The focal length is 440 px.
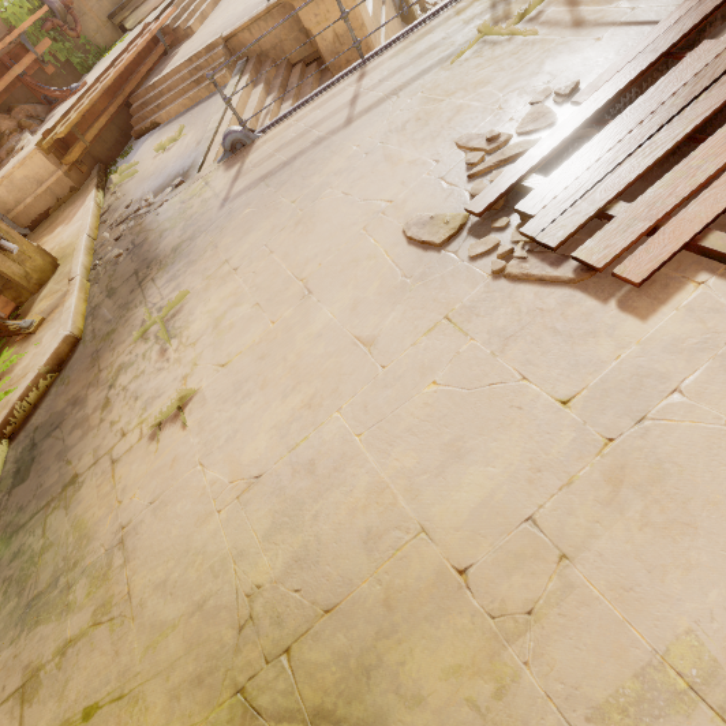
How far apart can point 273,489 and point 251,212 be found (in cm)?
395

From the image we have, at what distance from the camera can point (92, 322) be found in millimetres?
6120

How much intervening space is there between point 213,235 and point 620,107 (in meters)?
4.63

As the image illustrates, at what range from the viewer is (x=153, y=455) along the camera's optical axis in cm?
387

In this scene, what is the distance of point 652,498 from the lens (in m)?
1.99

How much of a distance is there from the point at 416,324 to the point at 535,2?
447 cm

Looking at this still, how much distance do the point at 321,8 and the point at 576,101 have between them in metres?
8.09

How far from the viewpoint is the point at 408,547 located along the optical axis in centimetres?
237

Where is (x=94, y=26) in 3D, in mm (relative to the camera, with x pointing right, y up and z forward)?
(-7978, 9963, 13477)

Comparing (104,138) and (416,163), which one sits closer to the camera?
(416,163)

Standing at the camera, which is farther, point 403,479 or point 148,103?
point 148,103

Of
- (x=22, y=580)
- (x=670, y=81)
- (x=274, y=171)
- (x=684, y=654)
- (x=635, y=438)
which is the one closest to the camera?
(x=684, y=654)

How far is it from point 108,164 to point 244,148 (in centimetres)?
587

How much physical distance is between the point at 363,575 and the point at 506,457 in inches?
40.9

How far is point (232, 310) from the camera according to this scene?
15.1 ft

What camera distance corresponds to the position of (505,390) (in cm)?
264

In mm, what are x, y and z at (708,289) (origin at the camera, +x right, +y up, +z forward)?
(1905, 397, 2422)

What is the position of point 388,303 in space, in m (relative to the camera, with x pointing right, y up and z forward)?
(0.20, 0.47, 3.55)

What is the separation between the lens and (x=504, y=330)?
9.48 feet

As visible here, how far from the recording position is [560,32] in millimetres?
4631

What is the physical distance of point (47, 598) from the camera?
11.4 feet

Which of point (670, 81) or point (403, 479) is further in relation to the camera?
point (670, 81)

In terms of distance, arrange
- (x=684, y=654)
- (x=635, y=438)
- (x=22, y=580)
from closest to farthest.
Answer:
(x=684, y=654)
(x=635, y=438)
(x=22, y=580)
